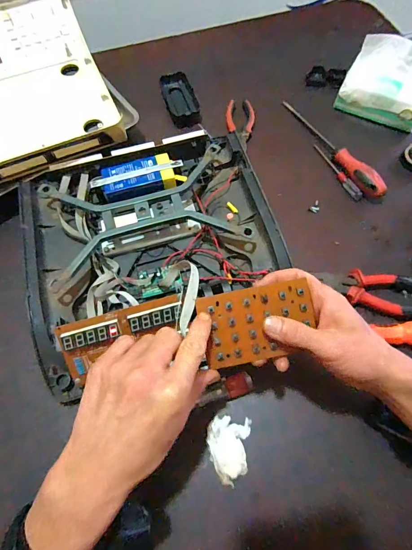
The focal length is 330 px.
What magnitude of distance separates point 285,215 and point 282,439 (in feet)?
1.015

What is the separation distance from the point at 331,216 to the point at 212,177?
193 millimetres

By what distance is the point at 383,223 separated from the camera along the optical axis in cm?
51.1

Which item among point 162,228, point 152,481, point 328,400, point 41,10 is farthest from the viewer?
point 41,10

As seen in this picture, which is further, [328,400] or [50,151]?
[50,151]

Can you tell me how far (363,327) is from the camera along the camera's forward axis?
0.304 meters

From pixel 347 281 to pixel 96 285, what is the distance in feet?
1.083

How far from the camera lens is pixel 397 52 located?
0.529 meters

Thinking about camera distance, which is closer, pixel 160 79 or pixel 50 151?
pixel 50 151

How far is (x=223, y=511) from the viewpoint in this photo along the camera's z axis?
1.215 ft

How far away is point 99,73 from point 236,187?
33.3 centimetres

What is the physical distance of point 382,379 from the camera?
0.295m

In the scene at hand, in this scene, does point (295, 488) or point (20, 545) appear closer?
point (20, 545)

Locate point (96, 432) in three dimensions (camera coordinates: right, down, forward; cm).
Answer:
(-8.0, 11.4, 24.3)

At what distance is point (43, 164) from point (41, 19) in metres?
0.324

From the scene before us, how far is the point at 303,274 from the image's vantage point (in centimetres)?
33.1

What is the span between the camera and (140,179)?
475 mm

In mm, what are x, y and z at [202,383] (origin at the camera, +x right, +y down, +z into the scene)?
(-3, 99, 306)

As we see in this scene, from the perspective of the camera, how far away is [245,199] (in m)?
0.475

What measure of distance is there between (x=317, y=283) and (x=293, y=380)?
0.493 ft

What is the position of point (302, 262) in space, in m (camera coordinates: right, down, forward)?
(0.136, -0.018, 0.474)

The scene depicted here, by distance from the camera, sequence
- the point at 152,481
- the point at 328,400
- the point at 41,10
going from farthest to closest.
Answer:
the point at 41,10 > the point at 328,400 > the point at 152,481

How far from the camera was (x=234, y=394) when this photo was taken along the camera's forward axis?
39.7 centimetres
